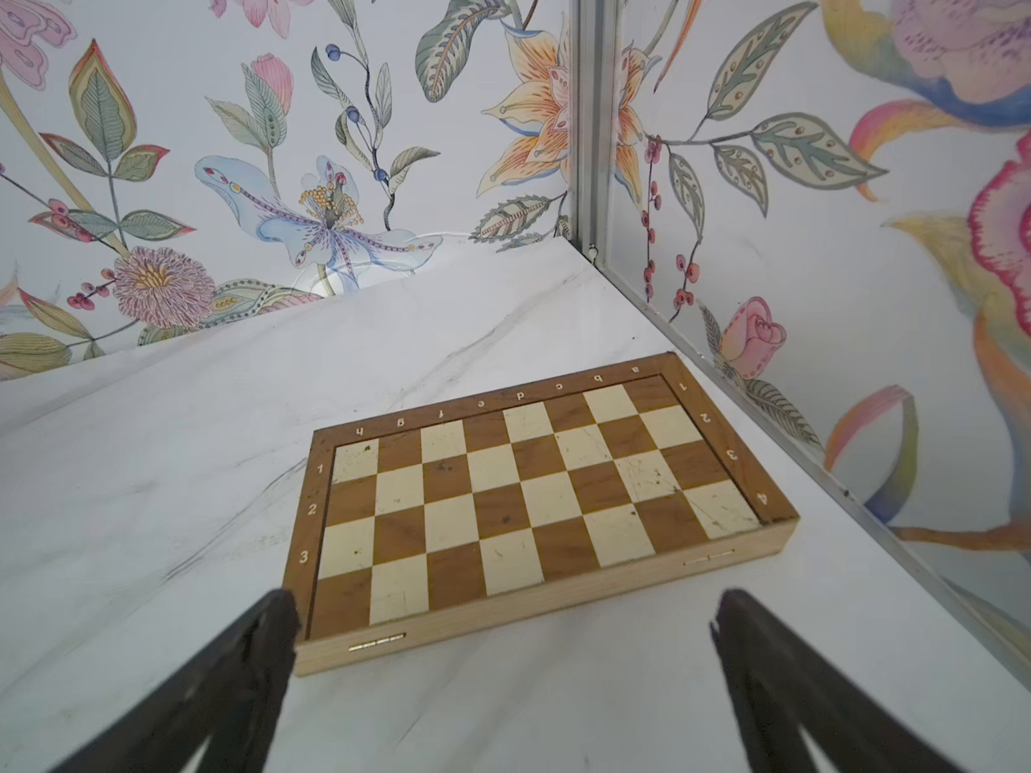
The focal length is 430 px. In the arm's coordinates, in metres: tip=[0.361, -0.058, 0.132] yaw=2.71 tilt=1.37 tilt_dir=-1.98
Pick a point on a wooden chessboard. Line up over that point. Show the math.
Wooden chessboard: at (502, 505)
Spot straight below the gripper: (537, 768)
Offset right in the picture ≈ -0.011 m
Offset up in the picture ≈ 0.091 m
Picture right, in the arm's axes = (cos(yaw), sin(yaw)) = (cos(2.71), sin(2.71)) = (-0.908, 0.418)
Picture up, in the arm's axes = (-sin(yaw), cos(yaw)) = (-0.418, -0.908)
Move = offset right × picture right + offset up × picture up = -0.011 × (-0.908, 0.418) + 0.091 × (-0.418, -0.908) = (-0.028, -0.087) m
Goal = tip + move = (0.361, -0.058) + (-0.028, -0.087) = (0.333, -0.145) m
Length of the move = √((-0.028)² + (-0.087)²) = 0.091 m
Lined up before moving (within 0.02 m)? 0.091 ≥ 0.02, so no
